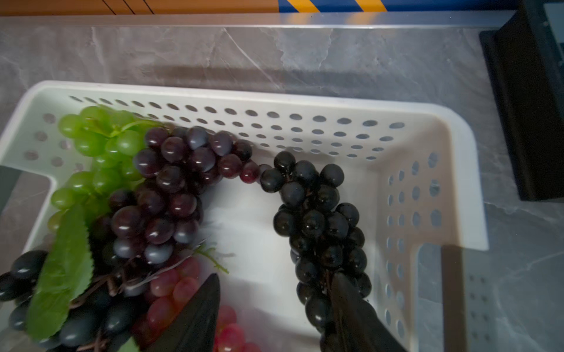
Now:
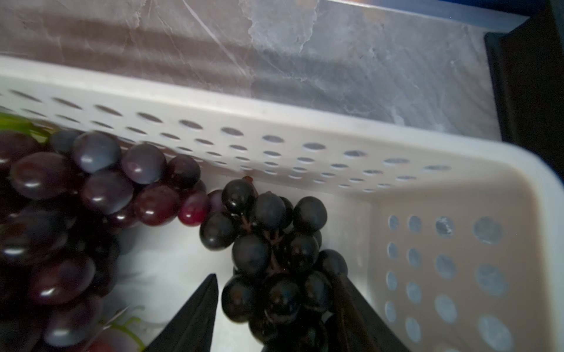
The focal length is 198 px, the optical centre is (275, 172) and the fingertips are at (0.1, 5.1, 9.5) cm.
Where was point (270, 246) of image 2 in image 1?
[305, 190]
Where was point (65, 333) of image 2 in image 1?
[183, 235]
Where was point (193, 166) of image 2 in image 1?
[248, 147]
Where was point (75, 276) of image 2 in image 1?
[189, 202]
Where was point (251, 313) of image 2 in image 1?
[291, 232]
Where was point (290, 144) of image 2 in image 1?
[305, 119]
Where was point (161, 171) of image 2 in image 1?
[230, 148]
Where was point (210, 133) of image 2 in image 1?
[261, 117]
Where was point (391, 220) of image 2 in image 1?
[389, 179]
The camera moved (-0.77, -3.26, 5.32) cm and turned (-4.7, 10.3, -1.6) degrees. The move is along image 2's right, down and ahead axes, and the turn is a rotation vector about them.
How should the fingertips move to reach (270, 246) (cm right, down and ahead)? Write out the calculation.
Match in image 1: (305, 190)
Lens distortion: small
With the camera's turn undone = (305, 190) rotated by (4.7, -10.3, 1.6) degrees = (269, 174)
Disparity in y = 174 - 246 = -72 px
Pixels from centre = 174 - 172 = 2 px
Depth = (focal length · move down - pixels from centre · move ahead) / disparity = (198 · (-3.26) - 2 · 5.32) / (-72) = (-645.48 - 10.64) / (-72) = -656.12 / (-72) = 9.1 cm
Right of the camera ≈ -0.3 cm
Down from the camera ≈ 3.2 cm
Offset = (right, down, depth) - fingertips = (-0.3, 3.2, 9.1) - (0.1, 5.1, 9.5) = (-0.4, -1.9, -0.4) cm
Between the fingers? no
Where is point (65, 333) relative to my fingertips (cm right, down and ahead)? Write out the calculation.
Match in image 1: (183, 235)
Lens distortion: small
With the camera's turn undone = (183, 235) rotated by (4.7, -10.3, 1.6) degrees = (136, 220)
Disparity in y = 220 - 333 = -113 px
Pixels from centre = 220 - 172 = 48 px
Depth = (focal length · move down - pixels from centre · move ahead) / disparity = (198 · (-3.26) - 48 · 5.32) / (-113) = (-645.48 - 255.36) / (-113) = -900.84 / (-113) = 8.0 cm
Right of the camera ≈ -8.5 cm
Down from the camera ≈ 6.1 cm
Offset = (right, down, depth) - fingertips = (-8.5, 6.1, 8.0) - (0.1, 5.1, 9.5) = (-8.6, 1.0, -1.5) cm
Between the fingers? no
